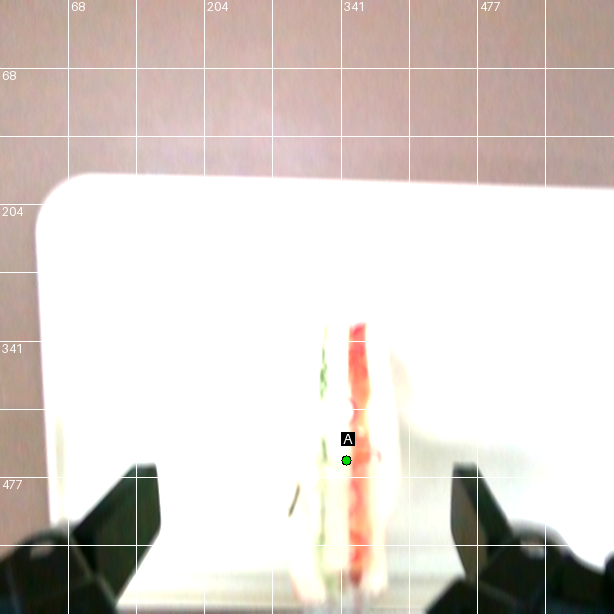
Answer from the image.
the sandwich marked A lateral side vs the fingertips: right
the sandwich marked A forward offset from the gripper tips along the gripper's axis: 7 cm
